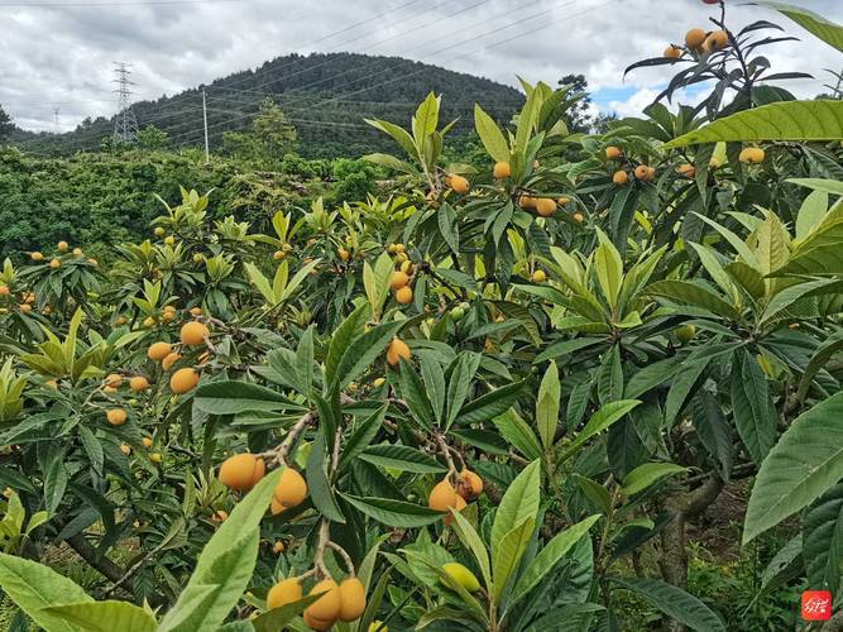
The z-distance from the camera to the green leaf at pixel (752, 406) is 1.4 m.
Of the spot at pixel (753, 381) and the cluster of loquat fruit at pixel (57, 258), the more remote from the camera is the cluster of loquat fruit at pixel (57, 258).
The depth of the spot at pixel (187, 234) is 3.0 m.
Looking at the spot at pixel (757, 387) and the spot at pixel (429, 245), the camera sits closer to the spot at pixel (757, 387).
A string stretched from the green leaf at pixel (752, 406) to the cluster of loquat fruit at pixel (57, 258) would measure 2.5 m.
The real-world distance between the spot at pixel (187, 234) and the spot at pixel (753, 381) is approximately 2.3 m.
